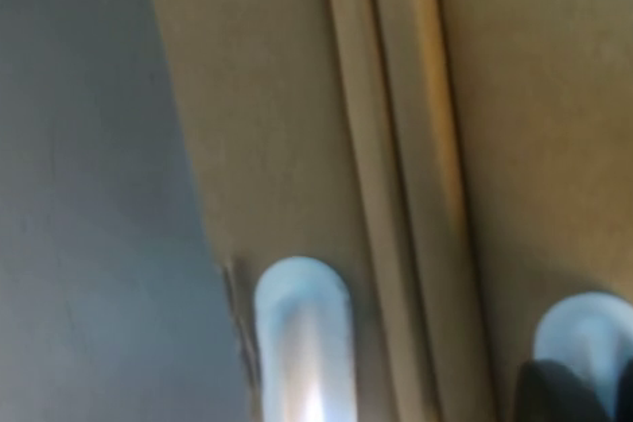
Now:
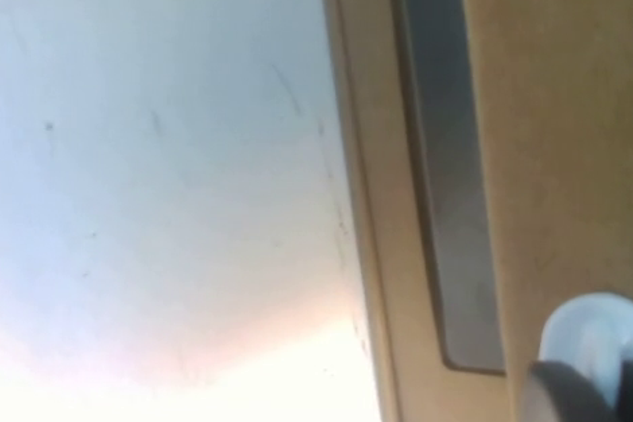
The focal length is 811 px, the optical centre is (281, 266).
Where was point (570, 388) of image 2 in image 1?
on the gripper
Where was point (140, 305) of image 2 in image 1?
out of view
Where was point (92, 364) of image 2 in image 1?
out of view
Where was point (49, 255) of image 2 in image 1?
out of view
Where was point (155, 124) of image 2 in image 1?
out of view
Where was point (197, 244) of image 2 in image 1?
out of view
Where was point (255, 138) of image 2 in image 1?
out of view
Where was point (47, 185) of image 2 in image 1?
out of view
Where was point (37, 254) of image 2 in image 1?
out of view
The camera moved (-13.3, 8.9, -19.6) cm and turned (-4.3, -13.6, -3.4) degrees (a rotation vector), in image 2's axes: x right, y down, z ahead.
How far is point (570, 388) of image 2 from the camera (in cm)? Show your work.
Same point in image 1: it moves with the camera, so can't triangulate
Estimated depth ~ 10.3 cm
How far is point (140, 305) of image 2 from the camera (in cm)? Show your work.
Same point in image 1: out of view, so can't triangulate
Estimated depth ~ 26.5 cm
